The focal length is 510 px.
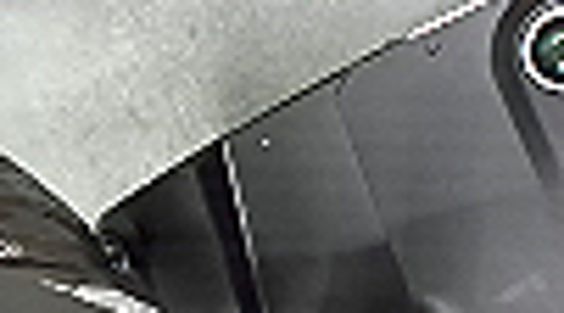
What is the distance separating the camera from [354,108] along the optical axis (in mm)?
401

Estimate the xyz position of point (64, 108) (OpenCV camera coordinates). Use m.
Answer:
(-0.460, -0.102, 1.113)

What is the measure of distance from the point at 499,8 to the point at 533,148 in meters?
0.095

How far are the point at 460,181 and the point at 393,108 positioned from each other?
0.244ft

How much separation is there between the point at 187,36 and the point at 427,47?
577 mm

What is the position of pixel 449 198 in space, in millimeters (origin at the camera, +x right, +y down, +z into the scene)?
(121, 30, 355)

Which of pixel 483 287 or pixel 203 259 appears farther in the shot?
pixel 203 259

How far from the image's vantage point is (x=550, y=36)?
29.4 cm

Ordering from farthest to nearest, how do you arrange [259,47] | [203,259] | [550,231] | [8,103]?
[8,103]
[259,47]
[203,259]
[550,231]

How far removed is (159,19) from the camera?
883 millimetres

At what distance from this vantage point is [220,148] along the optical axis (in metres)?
0.570

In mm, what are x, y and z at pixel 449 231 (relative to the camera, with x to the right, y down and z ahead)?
(121, 55, 357)

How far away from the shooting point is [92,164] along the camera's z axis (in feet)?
3.620

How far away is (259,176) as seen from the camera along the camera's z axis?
0.540m

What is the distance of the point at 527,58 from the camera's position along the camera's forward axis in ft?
1.007

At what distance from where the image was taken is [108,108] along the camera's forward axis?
1024 mm

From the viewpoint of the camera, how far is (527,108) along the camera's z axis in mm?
315

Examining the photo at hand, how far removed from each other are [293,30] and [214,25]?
0.150 m

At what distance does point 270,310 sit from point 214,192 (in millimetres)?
137

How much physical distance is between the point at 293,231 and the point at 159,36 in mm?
526

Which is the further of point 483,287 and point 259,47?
point 259,47

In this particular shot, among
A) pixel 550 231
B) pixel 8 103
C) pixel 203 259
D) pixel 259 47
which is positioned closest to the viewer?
pixel 550 231

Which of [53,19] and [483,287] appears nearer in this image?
[483,287]
